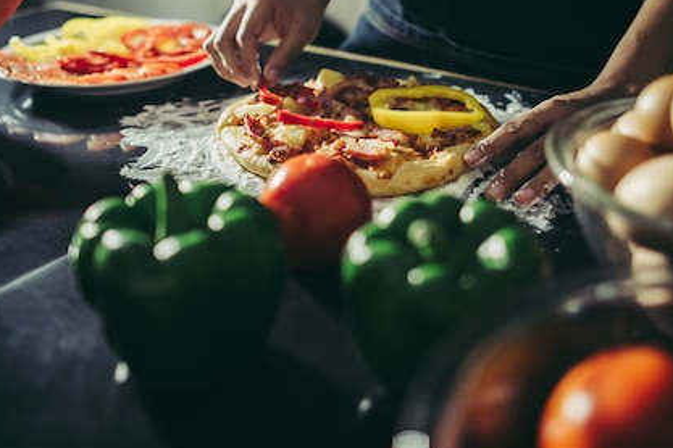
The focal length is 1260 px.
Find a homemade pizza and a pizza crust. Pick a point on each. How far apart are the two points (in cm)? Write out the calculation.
Homemade pizza: pixel (359, 128), depth ≈ 101.7 cm
Pizza crust: pixel (372, 178), depth ≈ 93.3 cm
Difference in the image plane ≈ 3.8 cm
Depth difference = 101.7 − 93.3 = 8.4 cm
Straight-line distance = √(difference in the image plane² + depth difference²) = √(3.8² + 8.4²) = 9.2 cm
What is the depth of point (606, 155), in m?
0.714
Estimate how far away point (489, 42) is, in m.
1.184
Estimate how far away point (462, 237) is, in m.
0.695
